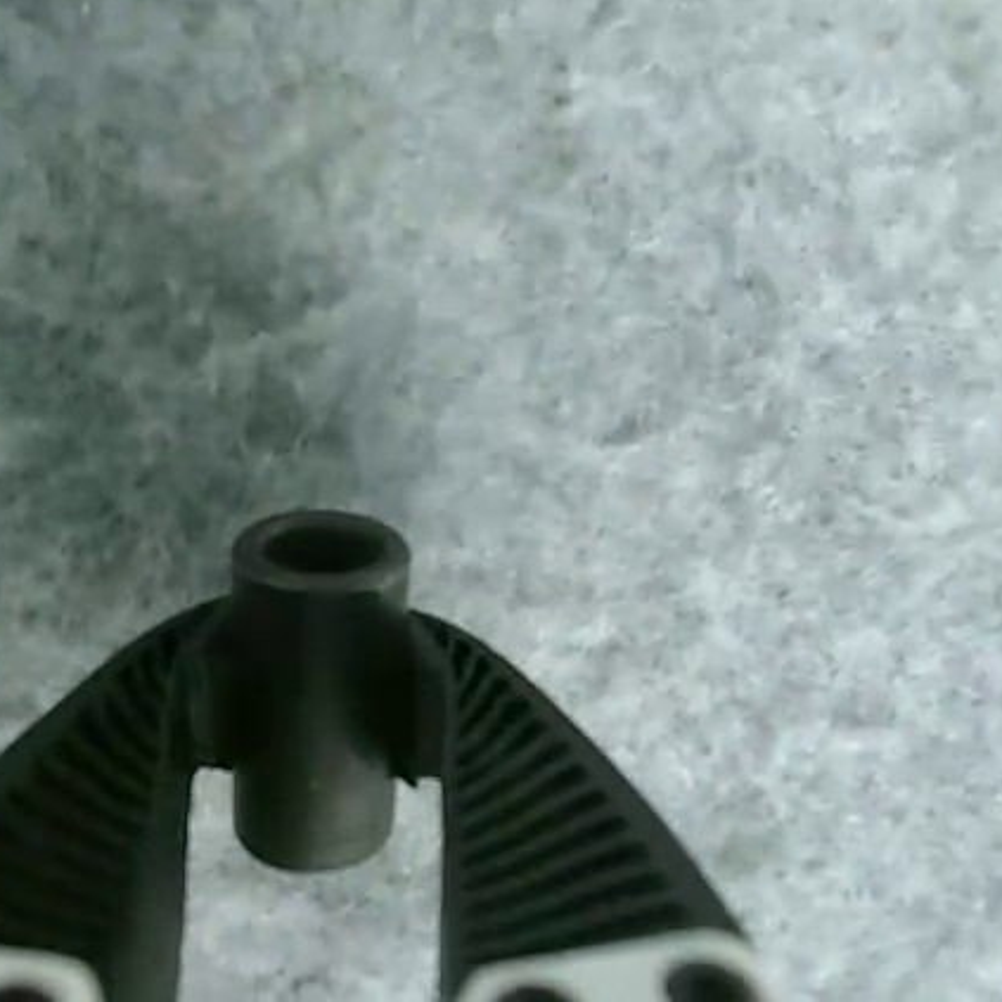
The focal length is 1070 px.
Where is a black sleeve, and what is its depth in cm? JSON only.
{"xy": [316, 718], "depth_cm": 10.8}
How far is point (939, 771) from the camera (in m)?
0.168
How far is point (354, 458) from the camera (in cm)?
15.0
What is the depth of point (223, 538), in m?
0.144
